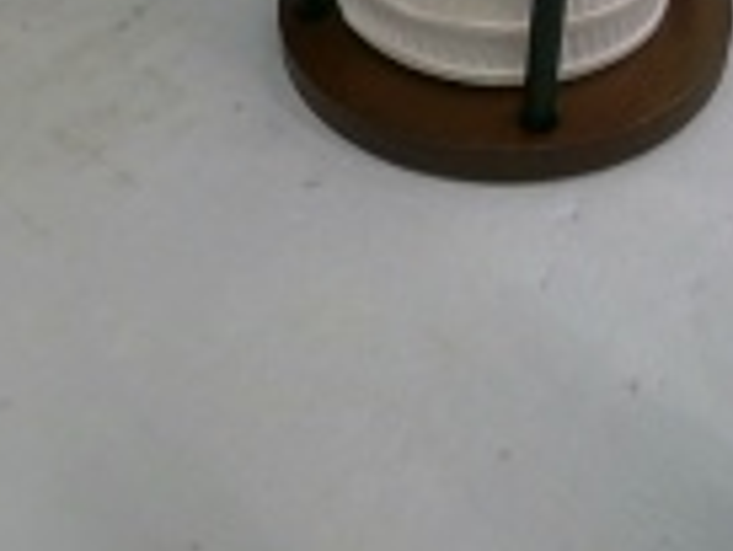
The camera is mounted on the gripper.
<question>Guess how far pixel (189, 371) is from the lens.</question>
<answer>22.3 centimeters</answer>
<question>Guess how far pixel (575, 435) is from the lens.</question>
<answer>21.3 centimeters</answer>
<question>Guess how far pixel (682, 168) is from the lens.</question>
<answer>25.3 centimeters</answer>
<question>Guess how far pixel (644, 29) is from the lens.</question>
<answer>25.7 centimeters</answer>
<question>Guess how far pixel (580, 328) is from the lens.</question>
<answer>22.7 centimeters</answer>
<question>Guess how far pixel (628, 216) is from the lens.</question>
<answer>24.5 centimeters</answer>
